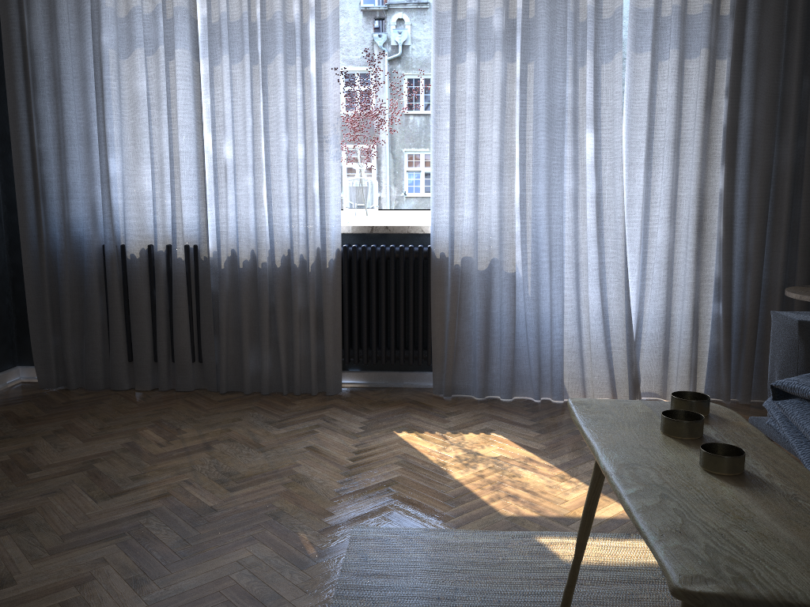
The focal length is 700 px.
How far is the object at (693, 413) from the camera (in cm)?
122.5
